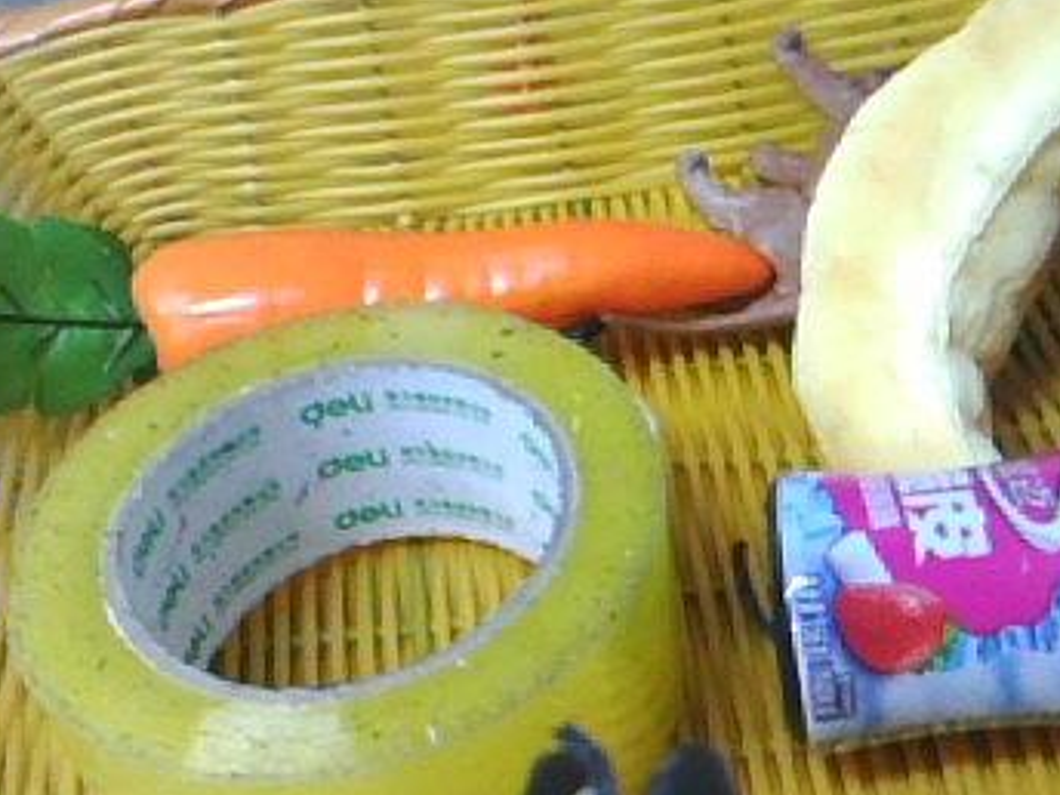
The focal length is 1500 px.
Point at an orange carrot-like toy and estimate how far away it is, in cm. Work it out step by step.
Location: (220, 285)
Edges: (138, 306), (741, 242)
Size in the image = √((741 - 138)² + (306 - 242)²) = 606 px
Real size ≈ 13.6 cm
Distance from the camera = focal length · real size / size in the image = 1500 · 13.6 / 606 = 33.7 cm
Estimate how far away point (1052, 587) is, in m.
0.23
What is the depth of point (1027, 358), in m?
0.34
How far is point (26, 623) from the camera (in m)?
0.25
